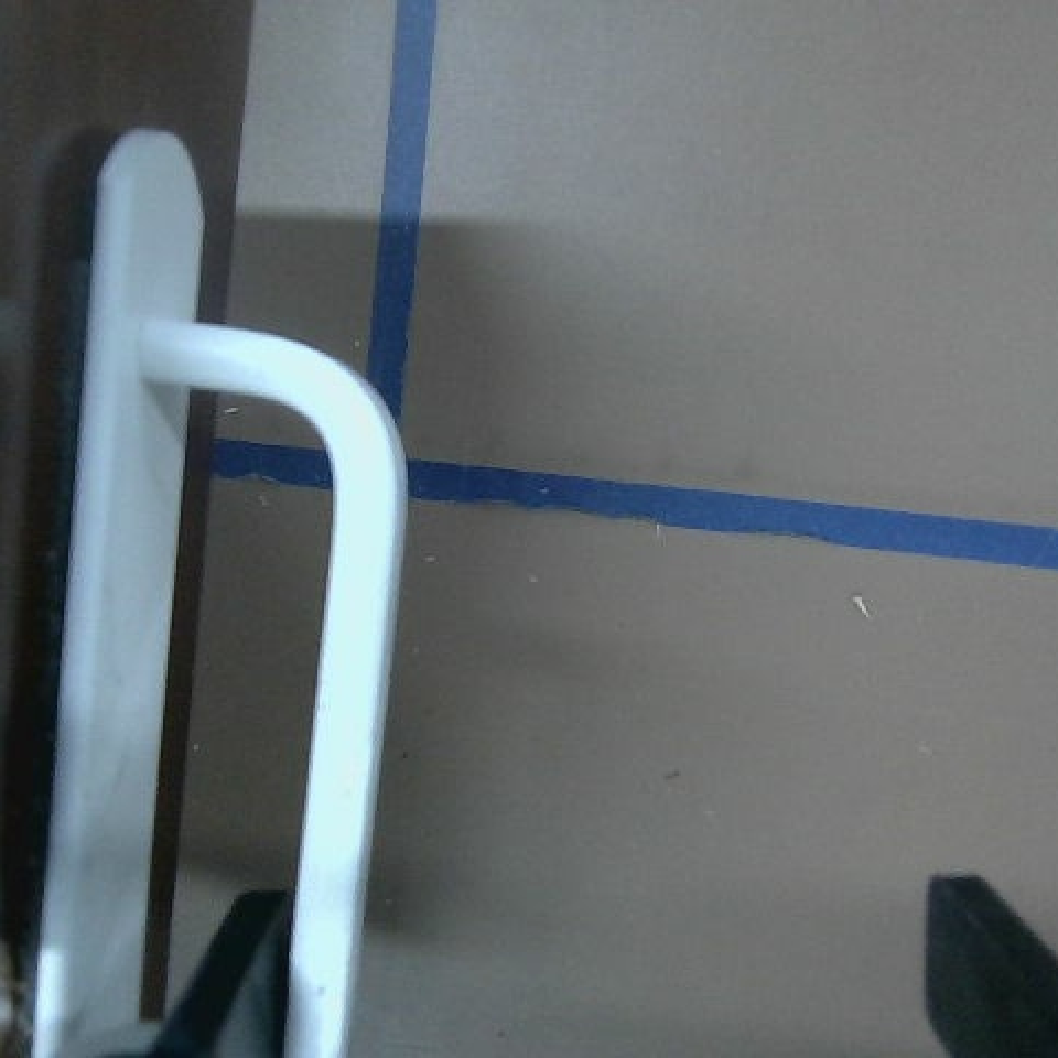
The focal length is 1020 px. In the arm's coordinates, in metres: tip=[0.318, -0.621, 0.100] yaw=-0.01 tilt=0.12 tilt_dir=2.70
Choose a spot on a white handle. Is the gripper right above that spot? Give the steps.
White handle: at (351, 574)
Spot straight below the gripper: (623, 741)
Gap right in the picture ≈ -0.031 m
Gap up in the picture ≈ 0.056 m
Picture right, in the arm's axes = (cos(yaw), sin(yaw)) = (cos(-0.01), sin(-0.01)) = (1.000, -0.010)
Picture up, in the arm's axes = (-sin(yaw), cos(yaw)) = (0.010, 1.000)
Move = gap right × picture right + gap up × picture up = -0.031 × (1.000, -0.010) + 0.056 × (0.010, 1.000) = (-0.030, 0.056) m
Goal = tip + move = (0.318, -0.621) + (-0.030, 0.056) = (0.288, -0.565) m
Distance to move = √((-0.030)² + 0.056²) = 0.064 m
Lined up (within 0.02 m)? 0.064 ≥ 0.02, so no
